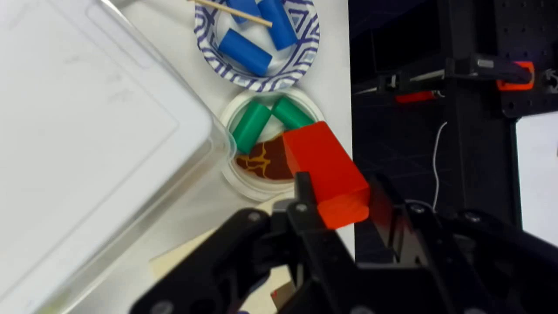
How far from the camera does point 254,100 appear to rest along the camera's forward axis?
1.293 feet

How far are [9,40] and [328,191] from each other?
0.753 ft

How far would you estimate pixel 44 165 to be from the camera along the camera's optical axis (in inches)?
8.73

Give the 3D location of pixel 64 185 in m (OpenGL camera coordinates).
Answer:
(-0.153, -0.019, -0.226)

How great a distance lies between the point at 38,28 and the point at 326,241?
241 mm

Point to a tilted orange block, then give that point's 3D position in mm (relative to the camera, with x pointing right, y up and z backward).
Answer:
[329,165], at (26, -4, -171)

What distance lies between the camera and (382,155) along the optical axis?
1.31m

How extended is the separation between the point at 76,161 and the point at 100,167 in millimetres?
16

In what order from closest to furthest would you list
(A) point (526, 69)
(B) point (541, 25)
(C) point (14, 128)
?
(C) point (14, 128), (A) point (526, 69), (B) point (541, 25)

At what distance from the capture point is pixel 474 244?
11.5 centimetres

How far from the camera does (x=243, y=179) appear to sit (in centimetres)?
39.4

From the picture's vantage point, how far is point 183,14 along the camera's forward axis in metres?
0.37

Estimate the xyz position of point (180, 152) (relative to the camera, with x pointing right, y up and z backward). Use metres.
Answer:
(-0.078, 0.004, -0.247)

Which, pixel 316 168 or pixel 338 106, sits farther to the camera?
pixel 338 106

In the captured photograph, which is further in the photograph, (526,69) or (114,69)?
(526,69)

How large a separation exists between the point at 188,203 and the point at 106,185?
160 millimetres

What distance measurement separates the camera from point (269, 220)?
0.12m

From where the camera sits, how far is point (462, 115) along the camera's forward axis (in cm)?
32.4
